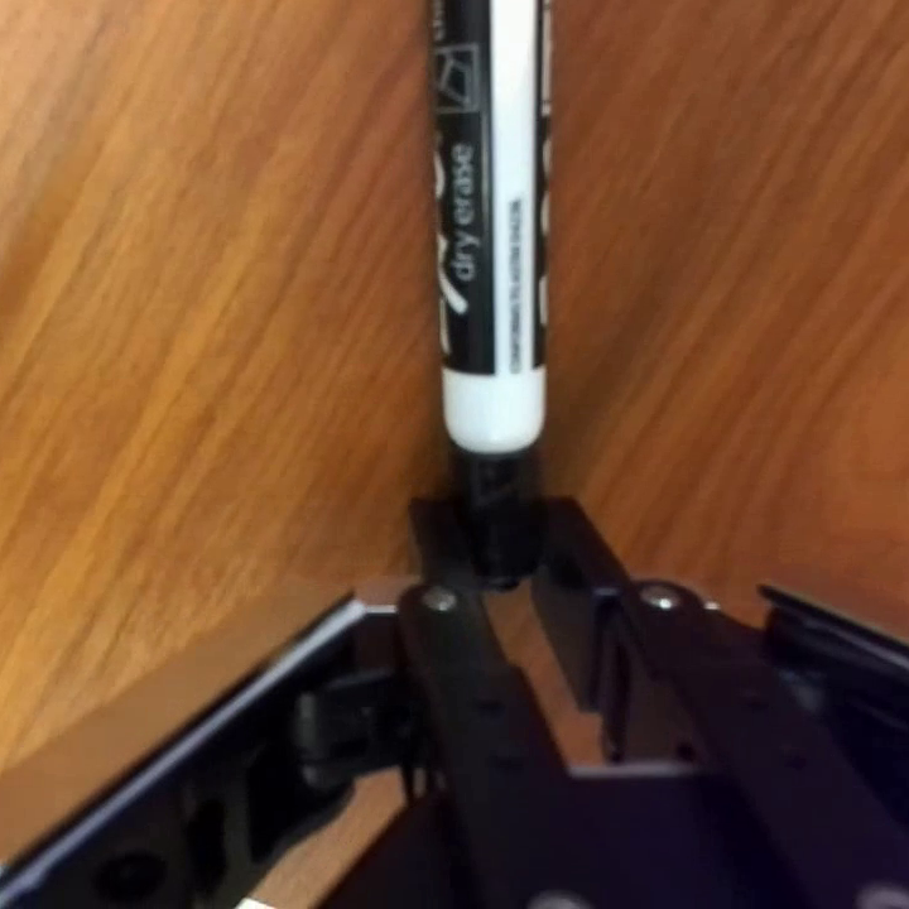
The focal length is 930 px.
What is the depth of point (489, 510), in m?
0.16
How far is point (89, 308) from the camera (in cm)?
15.9
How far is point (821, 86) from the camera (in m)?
0.15
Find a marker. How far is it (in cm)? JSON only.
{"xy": [490, 421], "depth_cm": 15.1}
